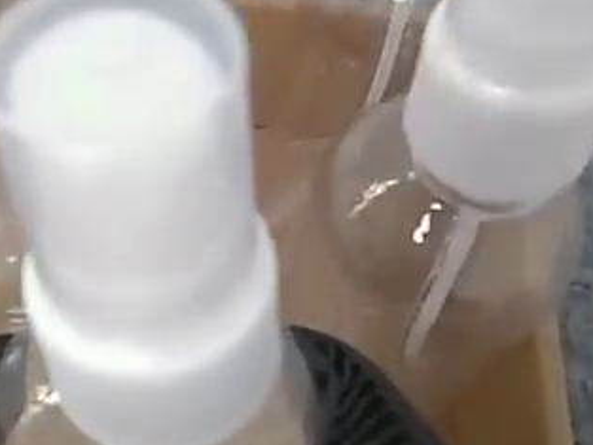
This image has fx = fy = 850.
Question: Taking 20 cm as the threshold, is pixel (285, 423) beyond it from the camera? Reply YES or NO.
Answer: NO

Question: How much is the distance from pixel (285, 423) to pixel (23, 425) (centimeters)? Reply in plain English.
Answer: The distance is about 3.1 cm.

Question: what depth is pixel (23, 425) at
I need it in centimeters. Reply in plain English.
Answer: It's about 9.9 cm away.

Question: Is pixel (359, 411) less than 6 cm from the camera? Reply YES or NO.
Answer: NO

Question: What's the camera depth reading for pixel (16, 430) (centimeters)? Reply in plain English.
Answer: Approximately 9.9 cm.

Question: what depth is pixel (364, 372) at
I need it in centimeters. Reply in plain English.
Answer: 11.9 cm from the camera.

